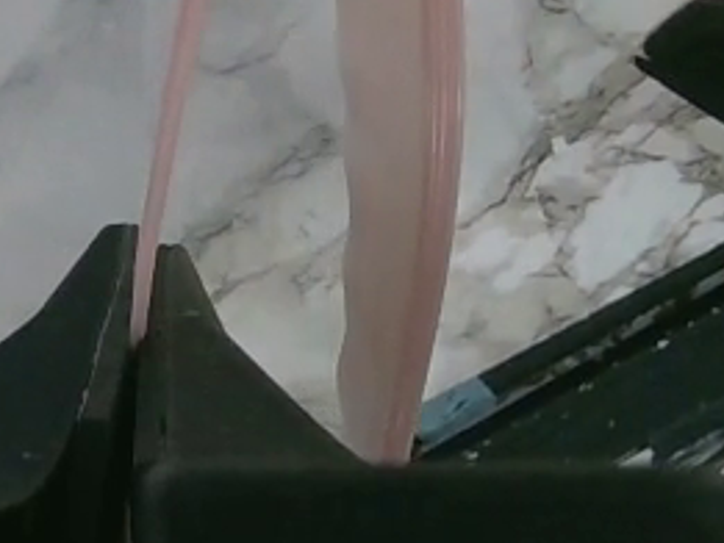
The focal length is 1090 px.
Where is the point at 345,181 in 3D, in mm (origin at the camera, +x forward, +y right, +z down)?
(349, -6, -29)

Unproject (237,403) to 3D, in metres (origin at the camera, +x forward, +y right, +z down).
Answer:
(0.089, -0.010, 0.011)

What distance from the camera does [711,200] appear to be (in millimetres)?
429

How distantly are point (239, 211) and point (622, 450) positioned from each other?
20.9cm

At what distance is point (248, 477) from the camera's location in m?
0.033

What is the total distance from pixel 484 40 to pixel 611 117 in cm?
6.4

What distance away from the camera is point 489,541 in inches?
1.31

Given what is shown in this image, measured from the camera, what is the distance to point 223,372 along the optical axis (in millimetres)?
96

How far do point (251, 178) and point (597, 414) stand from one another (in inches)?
7.43

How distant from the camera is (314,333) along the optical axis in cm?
36.9

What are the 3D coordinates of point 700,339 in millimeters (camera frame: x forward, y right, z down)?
(458, 130, 25)

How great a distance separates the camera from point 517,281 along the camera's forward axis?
0.401m

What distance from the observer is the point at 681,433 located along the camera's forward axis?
0.474 meters

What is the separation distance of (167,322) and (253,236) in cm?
23.5

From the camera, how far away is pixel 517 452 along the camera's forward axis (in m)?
0.439

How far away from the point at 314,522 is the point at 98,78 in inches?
10.99

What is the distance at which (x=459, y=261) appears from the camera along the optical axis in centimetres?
38.4

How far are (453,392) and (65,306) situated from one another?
1.013 ft
